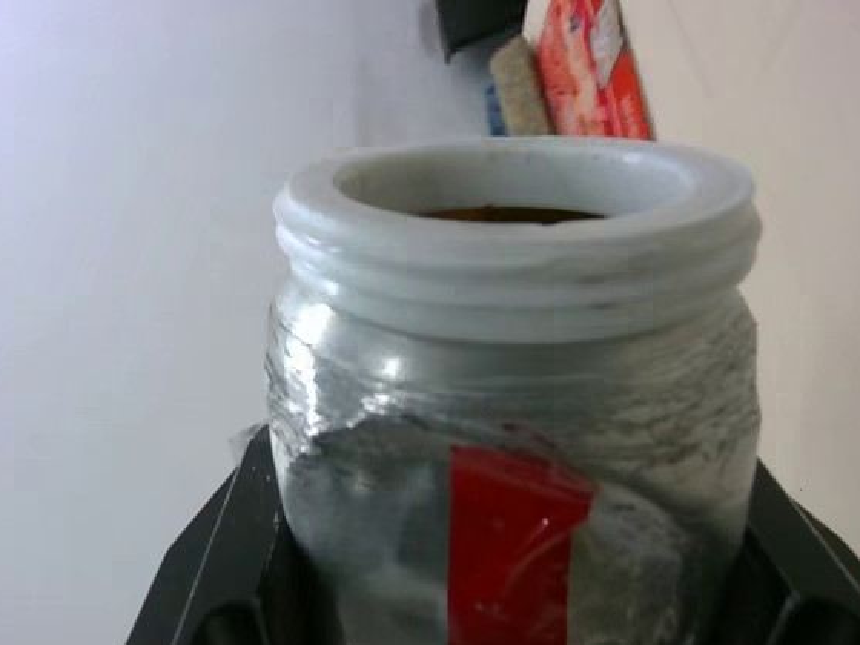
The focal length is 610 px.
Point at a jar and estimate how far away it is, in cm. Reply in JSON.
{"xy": [558, 433], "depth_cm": 5.4}
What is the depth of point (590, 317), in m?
0.05
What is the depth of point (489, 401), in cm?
5.3
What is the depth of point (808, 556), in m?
0.06
